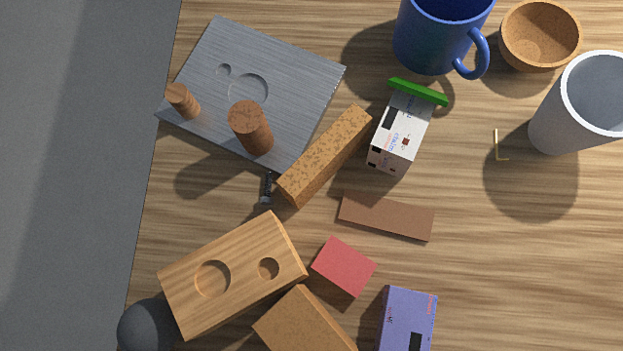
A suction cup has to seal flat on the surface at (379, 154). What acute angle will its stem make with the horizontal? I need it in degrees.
Roughly 0 degrees
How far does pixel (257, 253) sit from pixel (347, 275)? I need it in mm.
Roughly 96 mm
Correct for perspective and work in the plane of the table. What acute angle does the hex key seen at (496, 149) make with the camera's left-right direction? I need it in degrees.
Roughly 86 degrees
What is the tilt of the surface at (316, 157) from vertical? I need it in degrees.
Roughly 90 degrees
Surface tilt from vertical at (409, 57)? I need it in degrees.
Roughly 0 degrees
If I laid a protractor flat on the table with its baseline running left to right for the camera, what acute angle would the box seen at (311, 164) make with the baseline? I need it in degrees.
Roughly 46 degrees
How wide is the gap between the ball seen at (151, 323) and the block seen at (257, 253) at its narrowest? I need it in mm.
Roughly 13 mm
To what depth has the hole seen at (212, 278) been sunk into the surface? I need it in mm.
Roughly 6 mm
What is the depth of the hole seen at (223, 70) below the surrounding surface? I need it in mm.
Roughly 6 mm
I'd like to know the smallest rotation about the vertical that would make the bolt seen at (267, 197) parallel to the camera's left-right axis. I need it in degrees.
Roughly 86 degrees
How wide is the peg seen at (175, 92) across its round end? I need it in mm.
Roughly 24 mm
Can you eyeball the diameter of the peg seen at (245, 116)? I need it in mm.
Roughly 34 mm
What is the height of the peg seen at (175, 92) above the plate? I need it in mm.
Roughly 43 mm
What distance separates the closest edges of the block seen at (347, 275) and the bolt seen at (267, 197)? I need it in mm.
Roughly 70 mm
